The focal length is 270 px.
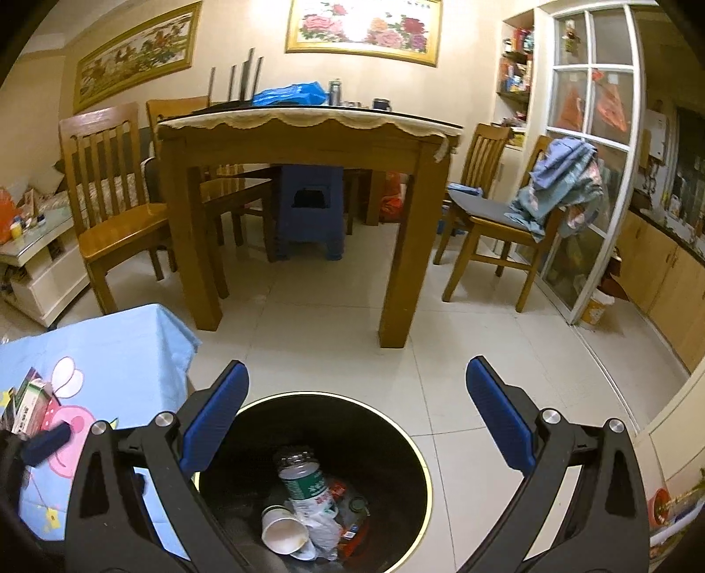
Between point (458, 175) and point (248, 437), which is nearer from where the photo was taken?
point (248, 437)

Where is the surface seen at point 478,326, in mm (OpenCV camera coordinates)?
(538, 187, 1096)

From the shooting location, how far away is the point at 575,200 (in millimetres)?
805

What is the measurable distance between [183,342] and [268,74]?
211.4 centimetres

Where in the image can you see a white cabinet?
[40, 265]

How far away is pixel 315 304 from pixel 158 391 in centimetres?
90.3

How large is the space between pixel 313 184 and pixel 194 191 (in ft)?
2.190

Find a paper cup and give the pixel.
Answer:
[284,531]

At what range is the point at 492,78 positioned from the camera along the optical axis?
154.9 cm

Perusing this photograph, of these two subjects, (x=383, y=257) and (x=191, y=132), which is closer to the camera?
(x=191, y=132)

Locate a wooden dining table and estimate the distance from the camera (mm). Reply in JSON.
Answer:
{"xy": [304, 146], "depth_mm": 585}

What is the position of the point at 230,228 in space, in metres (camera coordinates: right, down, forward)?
(-0.854, -0.374, 1.680)

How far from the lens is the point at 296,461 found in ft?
1.008

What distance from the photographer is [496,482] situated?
20.61 inches

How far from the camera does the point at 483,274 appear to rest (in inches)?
59.11

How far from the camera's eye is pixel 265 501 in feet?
1.008

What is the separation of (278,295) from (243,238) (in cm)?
66.4

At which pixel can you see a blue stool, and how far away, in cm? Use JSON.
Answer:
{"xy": [306, 212], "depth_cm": 129.7}

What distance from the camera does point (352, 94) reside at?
66.64 inches

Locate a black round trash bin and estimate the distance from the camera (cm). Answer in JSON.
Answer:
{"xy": [410, 476], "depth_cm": 23.9}

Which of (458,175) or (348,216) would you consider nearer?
(348,216)

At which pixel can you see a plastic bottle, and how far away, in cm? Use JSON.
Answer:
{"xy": [304, 481], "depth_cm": 29.2}

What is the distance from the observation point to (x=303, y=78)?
159.6 centimetres
